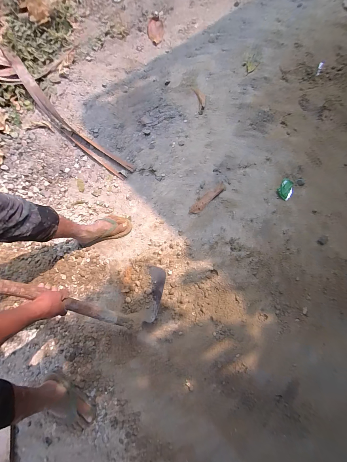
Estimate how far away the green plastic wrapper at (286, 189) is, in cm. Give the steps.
Edge pixels: (291, 181), (280, 198)
Physical size ≈ 9.7 cm
Apparent size = √((291 − 280)² + (198 − 181)²) = 20 px
Focal length ≈ 210 px
Depth = focal length × physical size ÷ apparent size = 210 × 9.7 ÷ 20 = 101.8 cm
